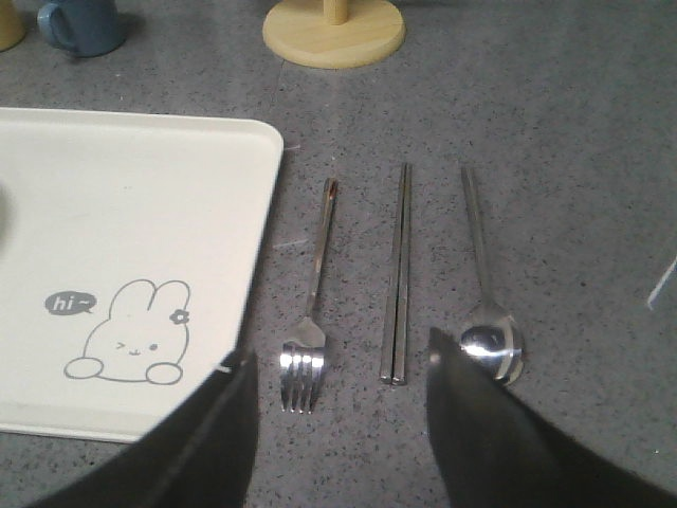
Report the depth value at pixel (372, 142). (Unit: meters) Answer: 0.431 m
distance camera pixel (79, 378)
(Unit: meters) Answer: 0.295 m
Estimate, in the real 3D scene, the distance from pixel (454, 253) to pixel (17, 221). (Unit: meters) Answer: 0.309 m
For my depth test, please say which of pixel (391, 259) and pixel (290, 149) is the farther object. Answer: pixel (290, 149)
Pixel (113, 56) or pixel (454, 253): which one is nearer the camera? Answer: pixel (454, 253)
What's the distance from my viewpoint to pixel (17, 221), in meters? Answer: 0.375 m
